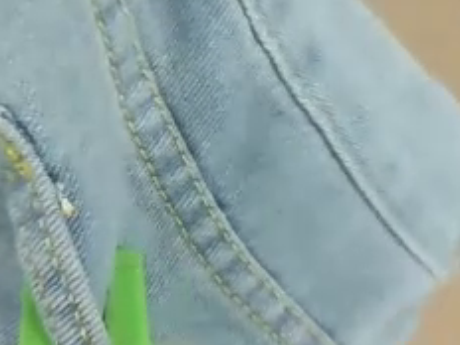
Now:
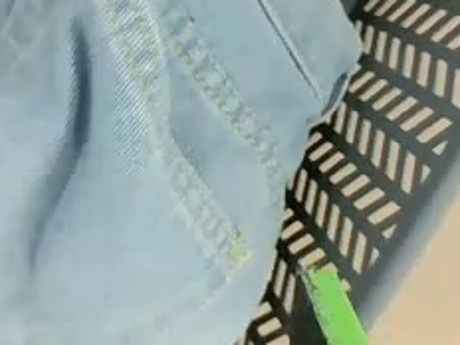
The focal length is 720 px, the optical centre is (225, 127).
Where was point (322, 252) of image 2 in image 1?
hidden
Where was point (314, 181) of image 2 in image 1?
hidden
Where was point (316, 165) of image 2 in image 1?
hidden
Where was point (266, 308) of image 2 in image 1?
out of view
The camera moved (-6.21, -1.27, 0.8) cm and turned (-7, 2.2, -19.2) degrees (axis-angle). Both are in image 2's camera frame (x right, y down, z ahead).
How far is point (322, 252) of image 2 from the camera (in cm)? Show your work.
Same point in image 1: hidden, so can't triangulate
Estimated depth ≈ 27.2 cm
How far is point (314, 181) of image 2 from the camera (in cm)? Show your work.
Same point in image 1: hidden, so can't triangulate
Estimated depth ≈ 29.9 cm
